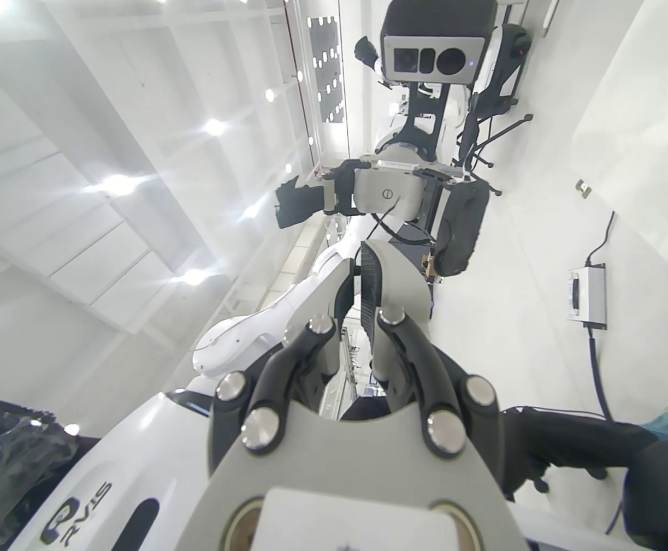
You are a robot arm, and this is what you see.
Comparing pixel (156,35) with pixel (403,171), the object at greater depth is pixel (156,35).
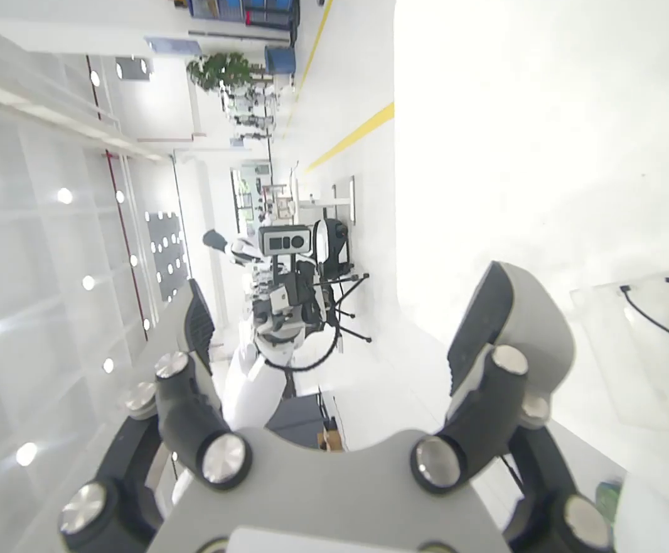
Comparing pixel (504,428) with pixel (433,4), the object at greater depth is pixel (433,4).
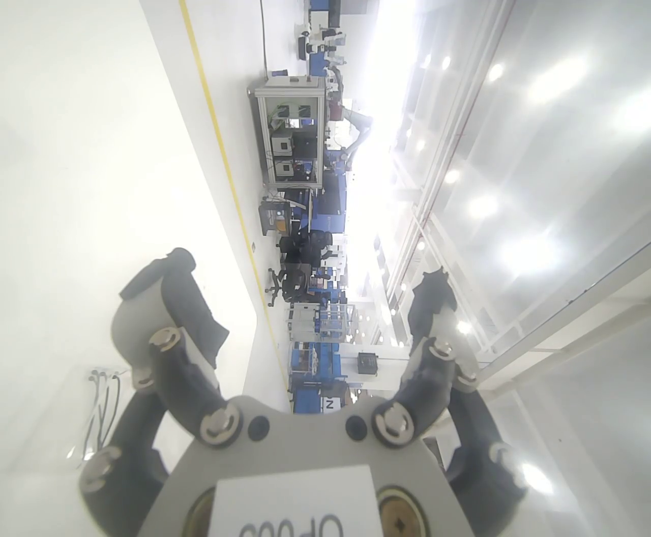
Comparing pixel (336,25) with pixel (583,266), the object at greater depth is pixel (336,25).
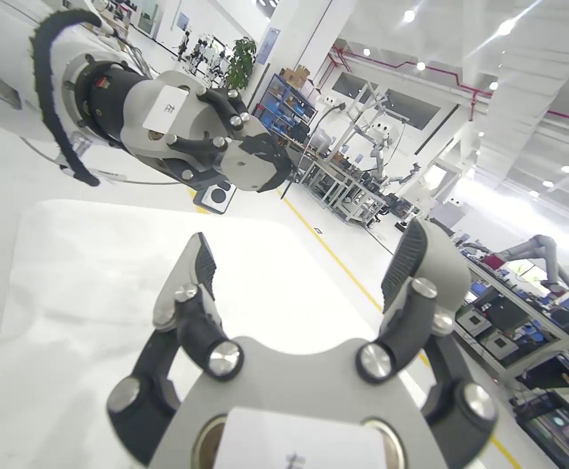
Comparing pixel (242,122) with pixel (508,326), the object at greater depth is pixel (508,326).
